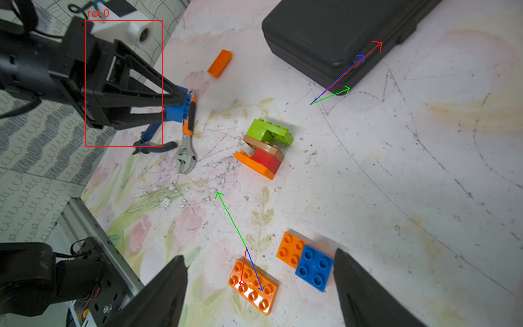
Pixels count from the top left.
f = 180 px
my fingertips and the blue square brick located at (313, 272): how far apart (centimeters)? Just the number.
12.7

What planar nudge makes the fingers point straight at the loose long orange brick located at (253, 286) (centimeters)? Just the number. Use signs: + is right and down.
-0.8, 14.9

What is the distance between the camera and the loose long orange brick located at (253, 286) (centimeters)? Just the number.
23.2

